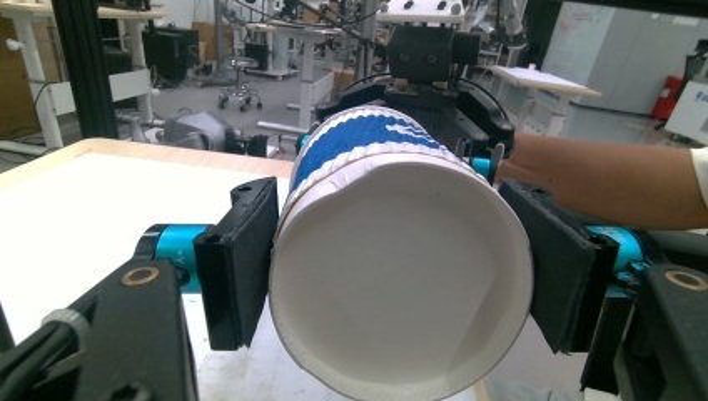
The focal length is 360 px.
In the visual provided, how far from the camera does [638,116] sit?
483.3 centimetres

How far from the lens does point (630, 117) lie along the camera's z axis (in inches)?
194.65

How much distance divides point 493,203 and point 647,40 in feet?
19.143

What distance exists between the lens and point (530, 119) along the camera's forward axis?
11.777 ft

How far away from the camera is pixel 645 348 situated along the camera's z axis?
0.220 ft

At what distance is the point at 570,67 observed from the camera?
4.759m

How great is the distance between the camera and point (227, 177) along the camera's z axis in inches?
20.42

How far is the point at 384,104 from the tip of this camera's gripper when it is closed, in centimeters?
15.0

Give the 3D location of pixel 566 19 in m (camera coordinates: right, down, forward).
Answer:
(2.788, -2.372, 4.710)

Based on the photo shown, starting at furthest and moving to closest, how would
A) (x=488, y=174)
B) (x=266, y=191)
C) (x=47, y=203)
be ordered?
(x=47, y=203)
(x=488, y=174)
(x=266, y=191)

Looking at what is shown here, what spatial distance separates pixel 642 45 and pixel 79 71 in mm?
5625

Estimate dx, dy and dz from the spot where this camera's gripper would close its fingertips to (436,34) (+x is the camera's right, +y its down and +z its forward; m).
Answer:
(0.041, -0.109, 0.108)

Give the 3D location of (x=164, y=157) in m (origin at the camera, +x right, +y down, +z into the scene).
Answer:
(-0.310, -0.069, 0.589)

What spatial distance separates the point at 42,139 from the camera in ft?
6.840

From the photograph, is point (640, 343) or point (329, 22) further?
point (329, 22)

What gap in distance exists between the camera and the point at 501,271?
3.29 inches

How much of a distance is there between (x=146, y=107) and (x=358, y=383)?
294.5cm

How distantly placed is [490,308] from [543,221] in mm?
24

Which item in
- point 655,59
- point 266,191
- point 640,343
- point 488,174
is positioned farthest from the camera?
point 655,59

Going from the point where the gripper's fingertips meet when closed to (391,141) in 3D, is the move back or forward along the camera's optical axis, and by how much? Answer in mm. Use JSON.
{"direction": "back", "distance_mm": 23}

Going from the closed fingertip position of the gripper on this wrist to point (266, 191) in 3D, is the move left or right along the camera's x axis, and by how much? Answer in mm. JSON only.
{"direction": "left", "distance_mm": 32}

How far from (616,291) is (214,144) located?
6.646 ft

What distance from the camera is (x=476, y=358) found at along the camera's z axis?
87 millimetres

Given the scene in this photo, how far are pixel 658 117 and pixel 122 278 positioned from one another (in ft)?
20.157

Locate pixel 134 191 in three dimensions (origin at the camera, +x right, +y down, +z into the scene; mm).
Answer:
(-274, -11, 449)

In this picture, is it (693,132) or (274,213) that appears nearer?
(274,213)

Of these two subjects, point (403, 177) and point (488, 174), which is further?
point (488, 174)
